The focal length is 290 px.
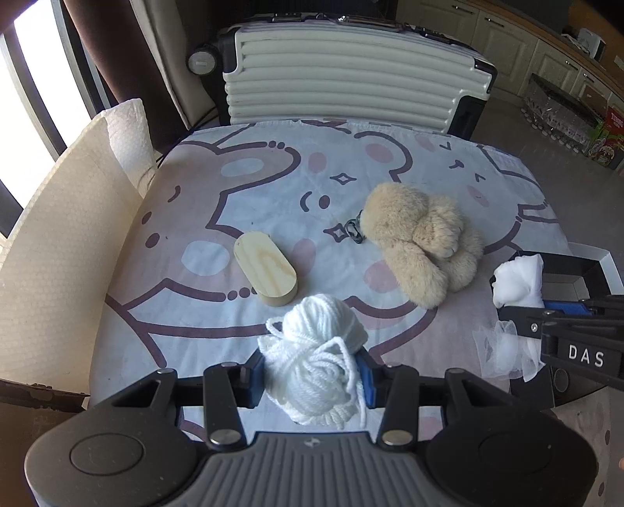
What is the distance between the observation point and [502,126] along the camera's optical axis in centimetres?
88.5

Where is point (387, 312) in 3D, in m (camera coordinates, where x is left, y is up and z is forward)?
(-0.082, -0.028, 0.306)

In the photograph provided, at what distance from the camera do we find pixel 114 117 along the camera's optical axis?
30.0 cm

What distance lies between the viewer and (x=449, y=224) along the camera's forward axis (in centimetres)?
28.1

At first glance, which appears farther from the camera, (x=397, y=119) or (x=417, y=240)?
(x=397, y=119)

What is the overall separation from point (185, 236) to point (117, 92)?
30.0cm

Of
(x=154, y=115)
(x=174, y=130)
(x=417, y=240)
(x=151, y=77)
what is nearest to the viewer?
(x=417, y=240)

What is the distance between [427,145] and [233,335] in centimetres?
44.5

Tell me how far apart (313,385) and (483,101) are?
1.894 ft

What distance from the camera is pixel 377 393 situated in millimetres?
101

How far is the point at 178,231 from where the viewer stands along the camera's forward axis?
0.359 metres

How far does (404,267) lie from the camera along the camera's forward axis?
0.297 m

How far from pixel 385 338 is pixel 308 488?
0.848 ft

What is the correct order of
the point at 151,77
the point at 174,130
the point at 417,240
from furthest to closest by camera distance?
1. the point at 174,130
2. the point at 151,77
3. the point at 417,240

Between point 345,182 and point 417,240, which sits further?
point 345,182

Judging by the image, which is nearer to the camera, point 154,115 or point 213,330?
point 213,330

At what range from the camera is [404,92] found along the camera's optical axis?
40.8 cm

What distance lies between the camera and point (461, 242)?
0.966ft

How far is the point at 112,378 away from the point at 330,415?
287 millimetres

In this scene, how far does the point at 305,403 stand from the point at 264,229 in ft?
0.882

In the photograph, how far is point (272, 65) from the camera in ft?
1.214

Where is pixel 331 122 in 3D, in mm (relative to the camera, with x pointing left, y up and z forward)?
(-35, 289, 456)

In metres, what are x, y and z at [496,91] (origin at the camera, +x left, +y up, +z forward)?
(-0.923, 0.969, 0.990)
